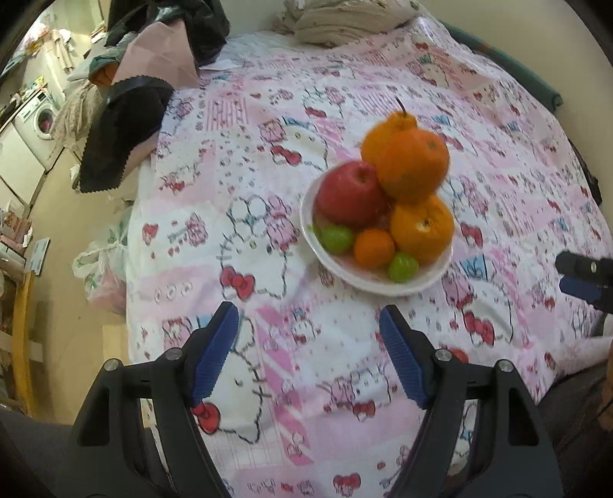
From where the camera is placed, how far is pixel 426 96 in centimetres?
47.2

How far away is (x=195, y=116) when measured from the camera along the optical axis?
377 mm

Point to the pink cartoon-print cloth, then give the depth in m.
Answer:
(238, 161), 0.330 m

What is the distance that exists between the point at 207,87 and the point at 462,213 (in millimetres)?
597

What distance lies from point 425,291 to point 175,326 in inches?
11.18

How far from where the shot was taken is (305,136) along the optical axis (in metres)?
0.362

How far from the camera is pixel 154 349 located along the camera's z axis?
19.7 cm

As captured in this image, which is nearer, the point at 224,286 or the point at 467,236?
the point at 224,286

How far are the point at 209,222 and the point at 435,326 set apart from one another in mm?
300

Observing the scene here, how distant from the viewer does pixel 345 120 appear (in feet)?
1.338

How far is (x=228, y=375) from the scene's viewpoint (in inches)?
7.56

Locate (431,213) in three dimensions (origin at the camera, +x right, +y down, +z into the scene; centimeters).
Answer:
(13.1, -3.4, 22.6)

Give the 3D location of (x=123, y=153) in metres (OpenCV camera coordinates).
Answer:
(-0.347, -0.174, 0.317)

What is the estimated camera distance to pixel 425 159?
0.175m

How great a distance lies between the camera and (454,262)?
10.69 inches

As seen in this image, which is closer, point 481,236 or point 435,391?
point 435,391

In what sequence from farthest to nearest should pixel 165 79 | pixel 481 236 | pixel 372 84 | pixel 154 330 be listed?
pixel 372 84 > pixel 165 79 > pixel 481 236 > pixel 154 330

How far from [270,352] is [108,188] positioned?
470 mm
